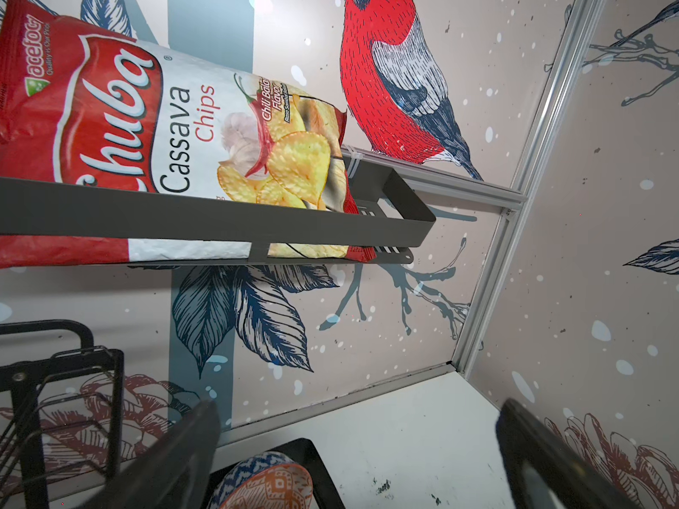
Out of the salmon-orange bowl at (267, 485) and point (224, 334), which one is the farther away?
Point (224, 334).
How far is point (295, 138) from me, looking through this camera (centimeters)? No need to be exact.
27cm.
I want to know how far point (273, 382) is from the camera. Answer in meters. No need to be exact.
0.51m.
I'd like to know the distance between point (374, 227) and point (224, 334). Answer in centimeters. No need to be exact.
29cm.
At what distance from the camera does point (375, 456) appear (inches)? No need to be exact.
18in.
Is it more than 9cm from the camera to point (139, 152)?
Yes.
